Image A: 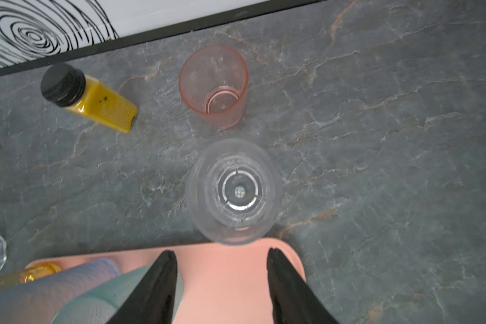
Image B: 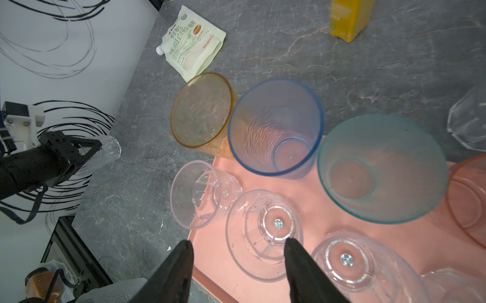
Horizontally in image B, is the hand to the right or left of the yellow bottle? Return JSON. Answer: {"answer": "left"}
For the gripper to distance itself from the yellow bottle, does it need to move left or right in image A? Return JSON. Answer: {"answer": "right"}
